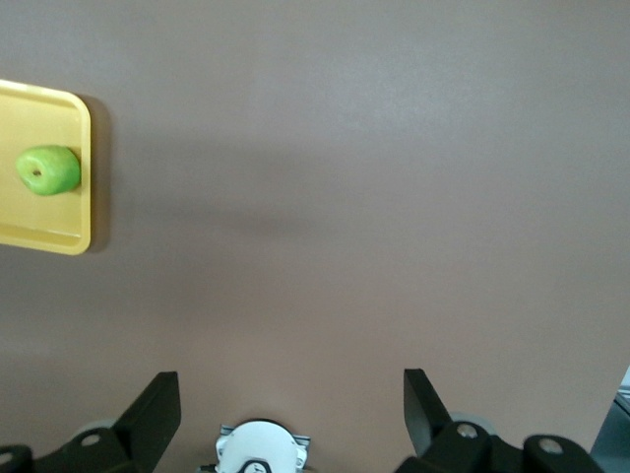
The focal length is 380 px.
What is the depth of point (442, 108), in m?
0.593
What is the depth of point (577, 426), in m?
0.775
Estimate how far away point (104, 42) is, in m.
0.573
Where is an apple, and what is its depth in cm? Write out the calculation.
Location: (48, 170)
Opposite edges: (48, 145), (48, 195)
Apparent size = 195 - 145 = 50 px
Real size ≈ 7.6 cm
Depth = focal length × real size / apparent size = 380 × 7.6 / 50 = 57.8 cm
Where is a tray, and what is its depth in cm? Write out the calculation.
Location: (44, 109)
Opposite edges: (46, 88), (46, 250)
Apparent size = 250 - 88 = 162 px
Real size ≈ 26.5 cm
Depth = focal length × real size / apparent size = 380 × 26.5 / 162 = 62.2 cm
